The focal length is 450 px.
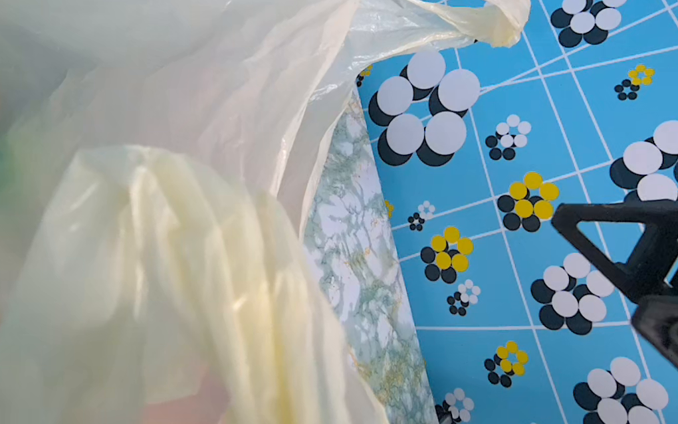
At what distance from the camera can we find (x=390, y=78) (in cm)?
90.7

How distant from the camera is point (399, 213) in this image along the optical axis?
35.06 inches

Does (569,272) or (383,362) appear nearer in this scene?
(383,362)

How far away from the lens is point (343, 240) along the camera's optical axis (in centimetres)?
67.6

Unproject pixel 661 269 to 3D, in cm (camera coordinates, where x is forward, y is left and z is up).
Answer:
(30.8, -19.9, -3.0)

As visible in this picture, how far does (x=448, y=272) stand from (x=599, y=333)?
0.227 meters

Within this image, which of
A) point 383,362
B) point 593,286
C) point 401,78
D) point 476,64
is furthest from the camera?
point 401,78

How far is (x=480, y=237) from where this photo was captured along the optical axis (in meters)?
0.821

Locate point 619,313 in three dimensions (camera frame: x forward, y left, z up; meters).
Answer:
(0.729, -0.404, -0.128)

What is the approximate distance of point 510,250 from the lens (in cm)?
79.9

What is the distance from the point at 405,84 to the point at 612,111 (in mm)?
348

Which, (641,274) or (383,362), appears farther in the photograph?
(383,362)

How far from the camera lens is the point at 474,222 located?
2.711ft

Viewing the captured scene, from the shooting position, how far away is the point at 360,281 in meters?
0.693

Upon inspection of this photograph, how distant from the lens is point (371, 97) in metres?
0.926

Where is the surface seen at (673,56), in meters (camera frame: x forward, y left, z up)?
(0.688, -0.501, 0.223)

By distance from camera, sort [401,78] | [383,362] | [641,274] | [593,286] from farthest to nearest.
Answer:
[401,78] → [593,286] → [383,362] → [641,274]

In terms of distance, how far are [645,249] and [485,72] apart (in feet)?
1.899

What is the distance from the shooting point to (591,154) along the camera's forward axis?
742mm

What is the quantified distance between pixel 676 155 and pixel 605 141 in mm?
88

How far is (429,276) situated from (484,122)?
279 mm

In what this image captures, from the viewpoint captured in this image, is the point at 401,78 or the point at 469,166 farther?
the point at 401,78

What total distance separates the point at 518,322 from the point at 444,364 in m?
0.145
